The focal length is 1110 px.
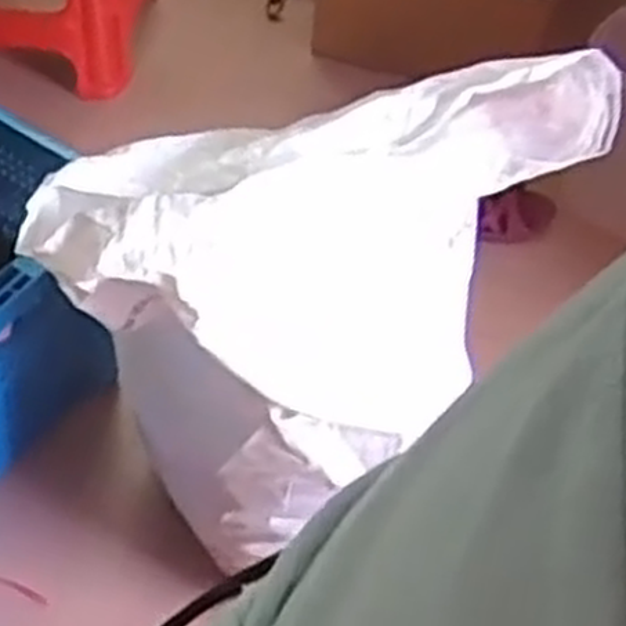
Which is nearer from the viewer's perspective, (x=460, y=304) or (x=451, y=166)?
(x=451, y=166)

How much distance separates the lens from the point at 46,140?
1.110 metres

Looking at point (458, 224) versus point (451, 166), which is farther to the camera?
point (458, 224)

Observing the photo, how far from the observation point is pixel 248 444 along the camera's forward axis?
0.939 meters

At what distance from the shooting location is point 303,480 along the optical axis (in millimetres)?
953

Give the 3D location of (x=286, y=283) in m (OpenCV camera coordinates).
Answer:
(-0.019, -0.021, 0.779)

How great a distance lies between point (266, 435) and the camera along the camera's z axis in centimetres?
92.7

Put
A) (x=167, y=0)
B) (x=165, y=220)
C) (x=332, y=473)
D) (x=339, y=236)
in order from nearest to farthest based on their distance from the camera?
1. (x=165, y=220)
2. (x=339, y=236)
3. (x=332, y=473)
4. (x=167, y=0)

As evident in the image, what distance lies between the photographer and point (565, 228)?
4.961 feet

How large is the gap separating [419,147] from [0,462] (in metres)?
0.625

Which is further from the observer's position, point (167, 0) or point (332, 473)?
point (167, 0)

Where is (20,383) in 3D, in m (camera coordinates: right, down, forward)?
(-0.307, 0.075, 1.144)

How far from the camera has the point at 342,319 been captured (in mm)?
835

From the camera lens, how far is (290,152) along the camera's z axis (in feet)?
2.465

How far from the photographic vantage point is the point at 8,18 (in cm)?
154.5

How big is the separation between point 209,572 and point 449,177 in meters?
0.529

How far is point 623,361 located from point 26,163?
1.012 m

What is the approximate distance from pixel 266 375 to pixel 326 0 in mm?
1188

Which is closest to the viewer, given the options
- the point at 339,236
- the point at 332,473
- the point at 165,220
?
the point at 165,220

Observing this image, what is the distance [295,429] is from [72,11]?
2.710 ft

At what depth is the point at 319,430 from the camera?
913 mm

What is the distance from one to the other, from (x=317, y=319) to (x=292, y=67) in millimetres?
981

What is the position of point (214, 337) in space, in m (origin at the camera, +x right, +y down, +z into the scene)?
(-0.068, 0.017, 0.763)
